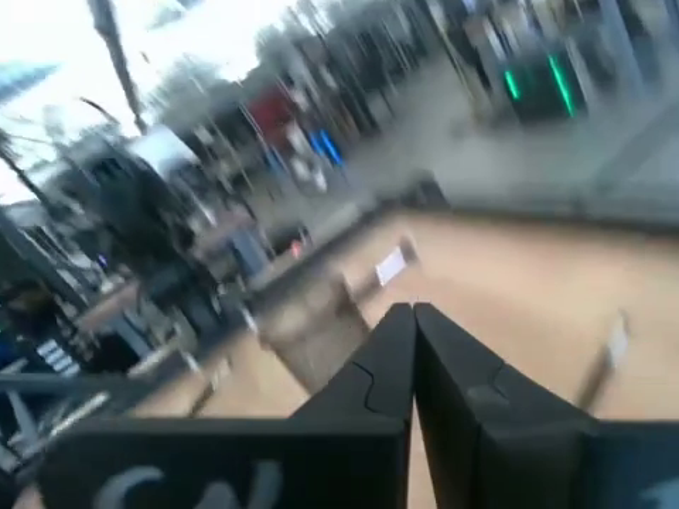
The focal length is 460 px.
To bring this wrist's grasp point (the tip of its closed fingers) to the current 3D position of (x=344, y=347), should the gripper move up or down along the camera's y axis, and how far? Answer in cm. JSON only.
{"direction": "down", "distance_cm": 5.8}

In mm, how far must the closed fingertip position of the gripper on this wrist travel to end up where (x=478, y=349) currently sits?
31

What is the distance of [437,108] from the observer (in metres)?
4.078

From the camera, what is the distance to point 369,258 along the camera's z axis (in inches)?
25.96

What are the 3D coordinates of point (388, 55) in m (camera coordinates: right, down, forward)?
(0.427, -1.721, 3.951)

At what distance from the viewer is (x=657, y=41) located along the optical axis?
9.489 ft

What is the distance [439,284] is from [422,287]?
22 mm

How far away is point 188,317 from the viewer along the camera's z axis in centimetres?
73.2

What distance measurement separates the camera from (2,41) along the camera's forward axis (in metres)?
3.011

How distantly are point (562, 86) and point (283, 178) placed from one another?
2.271 metres

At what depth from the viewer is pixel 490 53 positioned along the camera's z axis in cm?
325.4

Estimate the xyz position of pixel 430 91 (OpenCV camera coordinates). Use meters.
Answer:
(0.819, -1.459, 4.047)

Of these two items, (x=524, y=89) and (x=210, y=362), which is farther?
(x=524, y=89)

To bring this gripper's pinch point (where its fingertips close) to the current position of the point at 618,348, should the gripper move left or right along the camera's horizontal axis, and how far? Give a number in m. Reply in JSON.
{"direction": "right", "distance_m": 0.157}

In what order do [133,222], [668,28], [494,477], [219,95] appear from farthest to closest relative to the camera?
[219,95]
[668,28]
[133,222]
[494,477]

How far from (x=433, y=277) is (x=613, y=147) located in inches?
95.81

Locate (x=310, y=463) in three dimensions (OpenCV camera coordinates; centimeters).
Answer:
(-0.2, 1.6, 3.5)

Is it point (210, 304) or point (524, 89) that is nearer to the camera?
point (210, 304)

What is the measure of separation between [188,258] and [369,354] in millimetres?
670

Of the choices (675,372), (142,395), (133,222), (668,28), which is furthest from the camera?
(668,28)

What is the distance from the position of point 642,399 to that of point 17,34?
3822 mm

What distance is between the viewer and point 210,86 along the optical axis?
3671mm

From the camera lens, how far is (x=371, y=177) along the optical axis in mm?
3801

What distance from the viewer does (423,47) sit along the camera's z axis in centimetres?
396.1

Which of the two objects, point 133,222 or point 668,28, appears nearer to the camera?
point 133,222

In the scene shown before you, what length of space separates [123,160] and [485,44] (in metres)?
3.296

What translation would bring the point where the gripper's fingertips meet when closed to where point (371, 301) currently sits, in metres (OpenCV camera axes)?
(0.019, 0.037, 0.433)
